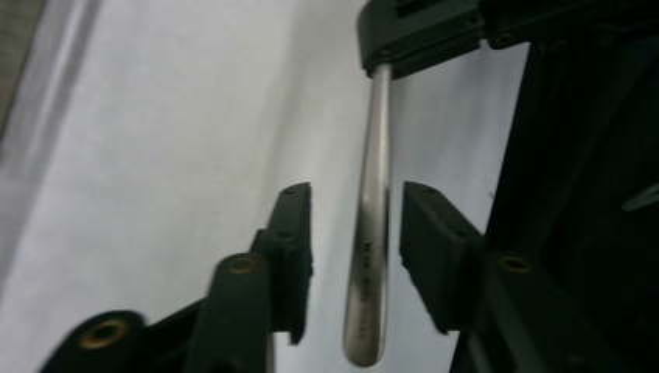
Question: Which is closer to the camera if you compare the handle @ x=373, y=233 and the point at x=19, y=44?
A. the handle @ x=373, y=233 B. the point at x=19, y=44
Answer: A

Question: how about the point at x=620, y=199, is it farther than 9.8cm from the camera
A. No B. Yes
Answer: B

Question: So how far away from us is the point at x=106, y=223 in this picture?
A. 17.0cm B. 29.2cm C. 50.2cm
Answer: A

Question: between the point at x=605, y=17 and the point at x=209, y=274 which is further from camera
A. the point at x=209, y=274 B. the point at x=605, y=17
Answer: A

